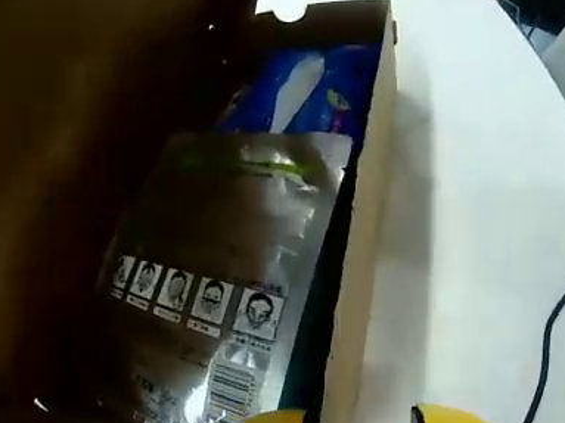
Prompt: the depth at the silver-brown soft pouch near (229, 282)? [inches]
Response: 4.9

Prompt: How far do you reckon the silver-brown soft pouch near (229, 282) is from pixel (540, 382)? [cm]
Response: 16.5

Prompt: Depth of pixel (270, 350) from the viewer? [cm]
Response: 10.5

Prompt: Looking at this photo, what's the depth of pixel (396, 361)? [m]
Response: 0.138

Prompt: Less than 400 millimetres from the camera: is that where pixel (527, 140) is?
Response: yes

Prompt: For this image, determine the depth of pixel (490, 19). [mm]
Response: 294

